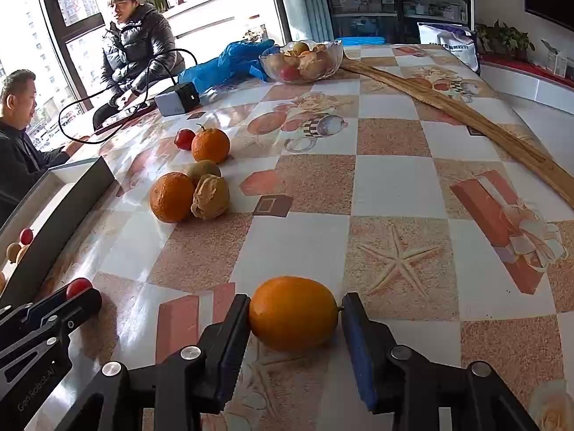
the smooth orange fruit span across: 1.4 inches
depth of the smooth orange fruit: 4.0 inches
